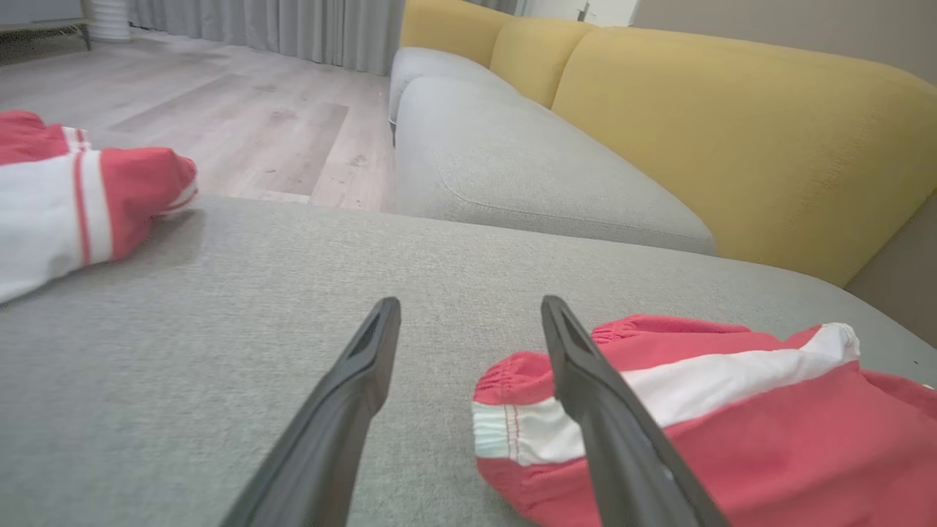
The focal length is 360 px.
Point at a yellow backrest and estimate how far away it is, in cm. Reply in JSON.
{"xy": [782, 134], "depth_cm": 62.1}
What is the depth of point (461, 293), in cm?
25.0
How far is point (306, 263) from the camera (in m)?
0.244
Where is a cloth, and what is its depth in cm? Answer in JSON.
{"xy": [801, 432], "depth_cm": 17.2}
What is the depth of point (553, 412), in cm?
13.5
